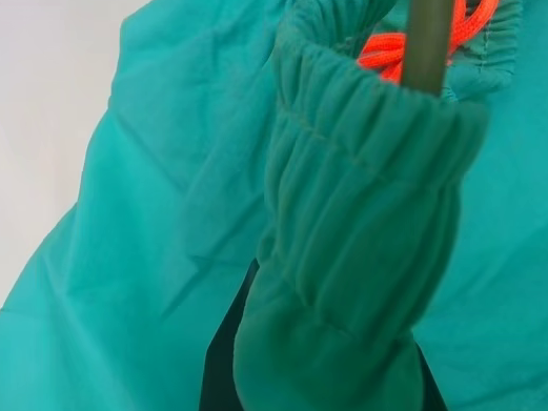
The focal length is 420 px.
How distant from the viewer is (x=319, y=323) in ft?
0.20

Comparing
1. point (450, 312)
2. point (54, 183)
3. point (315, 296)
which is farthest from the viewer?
point (54, 183)

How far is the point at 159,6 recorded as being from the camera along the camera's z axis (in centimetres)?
15.1

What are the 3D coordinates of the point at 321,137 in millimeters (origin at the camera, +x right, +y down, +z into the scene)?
(7, -10, 63)

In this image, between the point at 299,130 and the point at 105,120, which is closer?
the point at 299,130

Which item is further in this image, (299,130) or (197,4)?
(197,4)

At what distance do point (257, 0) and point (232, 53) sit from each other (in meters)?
0.02

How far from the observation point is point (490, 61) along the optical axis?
12.6 centimetres

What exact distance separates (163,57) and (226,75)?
2.6 centimetres

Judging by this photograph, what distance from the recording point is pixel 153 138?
0.449ft

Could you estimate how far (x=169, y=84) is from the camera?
140 mm

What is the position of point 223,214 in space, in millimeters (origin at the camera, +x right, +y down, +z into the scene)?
(-15, 3, 122)

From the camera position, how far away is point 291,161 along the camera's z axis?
65 mm

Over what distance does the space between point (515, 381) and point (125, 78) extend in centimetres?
15.5

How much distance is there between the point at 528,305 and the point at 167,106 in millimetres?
125

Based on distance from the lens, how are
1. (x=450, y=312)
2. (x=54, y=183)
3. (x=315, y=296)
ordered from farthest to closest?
1. (x=54, y=183)
2. (x=450, y=312)
3. (x=315, y=296)

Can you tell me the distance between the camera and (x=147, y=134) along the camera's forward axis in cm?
13.8

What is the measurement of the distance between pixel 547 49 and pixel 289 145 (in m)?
0.11

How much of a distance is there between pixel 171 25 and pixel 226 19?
2.0cm

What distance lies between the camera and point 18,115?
23.9cm

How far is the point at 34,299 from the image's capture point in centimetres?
13.6

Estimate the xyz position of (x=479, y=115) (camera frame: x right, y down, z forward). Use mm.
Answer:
(34, -15, 70)

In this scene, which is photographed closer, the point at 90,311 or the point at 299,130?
the point at 299,130
